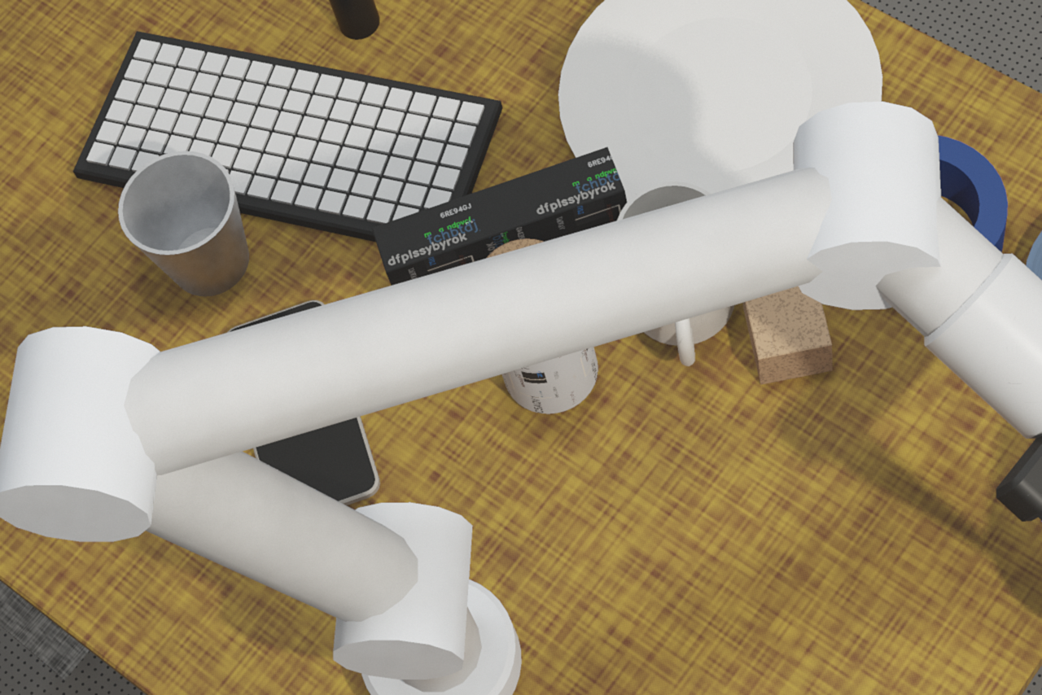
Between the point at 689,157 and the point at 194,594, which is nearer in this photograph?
the point at 194,594

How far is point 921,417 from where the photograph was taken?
1369 millimetres

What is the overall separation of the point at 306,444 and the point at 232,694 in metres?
0.179

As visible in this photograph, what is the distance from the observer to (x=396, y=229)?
138.9 cm

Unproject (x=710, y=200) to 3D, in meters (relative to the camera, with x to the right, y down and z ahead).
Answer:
(0.099, -0.077, 1.065)

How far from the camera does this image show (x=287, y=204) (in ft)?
4.915

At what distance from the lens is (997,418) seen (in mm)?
1361

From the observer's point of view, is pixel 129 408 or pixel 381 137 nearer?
pixel 129 408

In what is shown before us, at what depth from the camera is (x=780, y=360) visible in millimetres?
1367

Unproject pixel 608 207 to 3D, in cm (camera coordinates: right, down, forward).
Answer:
(5.9, -9.5, 139.0)

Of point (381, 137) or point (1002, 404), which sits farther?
point (381, 137)

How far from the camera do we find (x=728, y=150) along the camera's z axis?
1.477 m

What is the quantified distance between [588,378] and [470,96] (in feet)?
0.845

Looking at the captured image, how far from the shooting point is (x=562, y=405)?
139.4cm

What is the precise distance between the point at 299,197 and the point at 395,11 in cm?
18.2

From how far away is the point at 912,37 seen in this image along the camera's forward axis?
4.926ft
